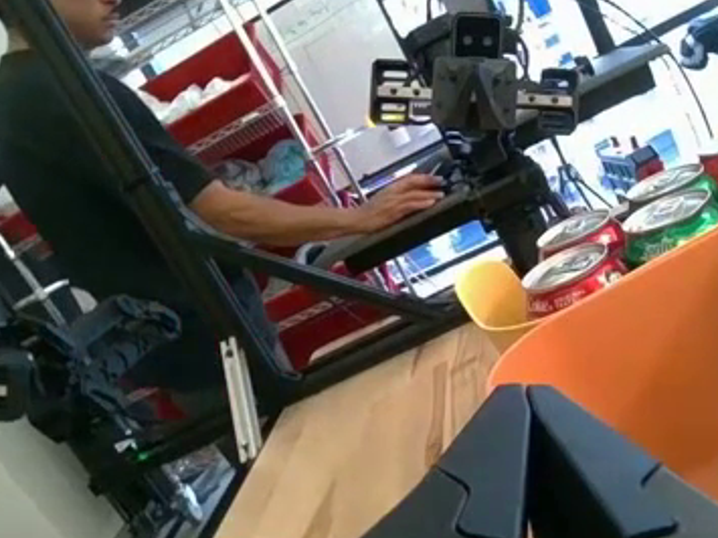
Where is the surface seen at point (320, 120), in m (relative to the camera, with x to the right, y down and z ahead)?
(-0.156, -0.658, 3.011)

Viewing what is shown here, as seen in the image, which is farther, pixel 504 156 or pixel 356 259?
pixel 356 259

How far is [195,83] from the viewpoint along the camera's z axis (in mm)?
3157

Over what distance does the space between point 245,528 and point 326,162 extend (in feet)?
8.069

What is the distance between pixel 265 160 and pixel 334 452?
2.474 meters

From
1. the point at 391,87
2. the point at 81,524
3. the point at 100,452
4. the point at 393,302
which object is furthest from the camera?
the point at 81,524

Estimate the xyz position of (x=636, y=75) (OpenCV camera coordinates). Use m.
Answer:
(0.503, -0.353, 1.141)

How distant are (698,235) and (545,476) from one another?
12.11 inches

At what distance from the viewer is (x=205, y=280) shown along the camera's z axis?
798 mm

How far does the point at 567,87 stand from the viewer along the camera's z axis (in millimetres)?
569

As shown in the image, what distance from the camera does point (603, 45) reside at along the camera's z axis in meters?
1.596

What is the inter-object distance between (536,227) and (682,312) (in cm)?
41.6

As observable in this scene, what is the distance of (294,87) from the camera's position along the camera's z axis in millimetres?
3059

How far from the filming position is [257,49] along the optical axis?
3.028 metres

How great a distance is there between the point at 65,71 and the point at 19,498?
8.656 feet

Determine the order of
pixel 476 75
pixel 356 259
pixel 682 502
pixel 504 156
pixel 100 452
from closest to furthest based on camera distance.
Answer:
pixel 682 502, pixel 476 75, pixel 504 156, pixel 100 452, pixel 356 259

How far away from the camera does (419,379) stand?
67.8 cm

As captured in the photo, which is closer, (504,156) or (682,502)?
(682,502)

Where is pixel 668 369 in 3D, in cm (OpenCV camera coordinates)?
(16.2, 5.2, 32.2)

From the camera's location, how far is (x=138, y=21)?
3.375 m

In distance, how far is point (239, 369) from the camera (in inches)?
31.06

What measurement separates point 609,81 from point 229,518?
960 mm
